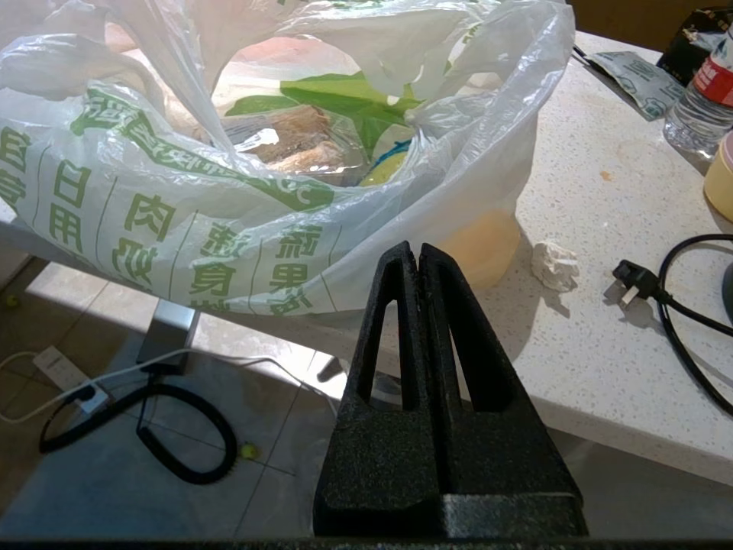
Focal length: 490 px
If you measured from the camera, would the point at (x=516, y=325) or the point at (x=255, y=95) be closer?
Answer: the point at (x=516, y=325)
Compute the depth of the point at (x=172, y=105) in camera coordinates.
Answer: 38.1 cm
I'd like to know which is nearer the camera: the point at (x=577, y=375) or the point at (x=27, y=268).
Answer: the point at (x=577, y=375)
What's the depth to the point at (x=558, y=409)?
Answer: 35.5 cm
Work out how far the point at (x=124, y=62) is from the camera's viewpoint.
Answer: 36.0 cm
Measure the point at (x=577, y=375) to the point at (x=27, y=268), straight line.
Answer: 153.0 cm
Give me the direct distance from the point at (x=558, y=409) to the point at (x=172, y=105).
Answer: 37.0 cm
